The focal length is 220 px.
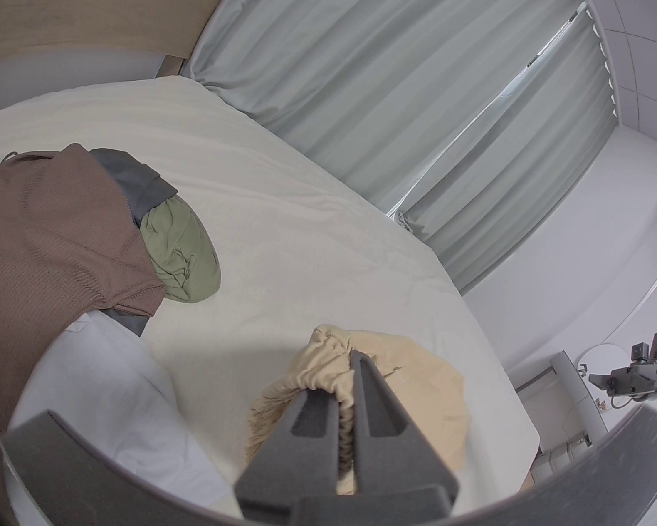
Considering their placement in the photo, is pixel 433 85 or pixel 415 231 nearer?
pixel 433 85

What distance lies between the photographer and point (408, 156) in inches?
43.59

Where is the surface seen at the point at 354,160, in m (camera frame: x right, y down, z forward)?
(0.145, -0.573, 1.124)

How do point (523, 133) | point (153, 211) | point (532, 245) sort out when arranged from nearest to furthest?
1. point (153, 211)
2. point (523, 133)
3. point (532, 245)

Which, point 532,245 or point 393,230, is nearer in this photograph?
point 393,230

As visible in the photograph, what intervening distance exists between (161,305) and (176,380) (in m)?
0.085

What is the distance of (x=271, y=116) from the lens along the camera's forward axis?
90.5 centimetres

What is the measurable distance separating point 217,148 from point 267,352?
520 millimetres

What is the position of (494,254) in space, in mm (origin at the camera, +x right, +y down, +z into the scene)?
(1508, -45, 1649)

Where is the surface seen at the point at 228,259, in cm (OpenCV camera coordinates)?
(-15.2, -0.3, 31.3)

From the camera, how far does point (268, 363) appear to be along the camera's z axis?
0.253 metres

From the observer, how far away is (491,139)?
996 millimetres

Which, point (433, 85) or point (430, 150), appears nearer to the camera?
point (433, 85)

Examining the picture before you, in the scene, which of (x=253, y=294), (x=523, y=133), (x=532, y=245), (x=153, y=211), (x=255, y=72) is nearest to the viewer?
(x=153, y=211)

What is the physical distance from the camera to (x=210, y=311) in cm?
24.5

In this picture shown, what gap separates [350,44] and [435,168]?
2.812 feet

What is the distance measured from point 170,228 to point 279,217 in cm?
27.3

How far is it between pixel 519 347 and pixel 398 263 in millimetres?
1887

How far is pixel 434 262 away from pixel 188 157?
141.5 cm

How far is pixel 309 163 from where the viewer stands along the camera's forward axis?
99.9cm

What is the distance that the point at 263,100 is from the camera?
0.843 metres

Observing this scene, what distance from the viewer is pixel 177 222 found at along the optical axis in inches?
9.37

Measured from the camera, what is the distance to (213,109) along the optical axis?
65.8 cm
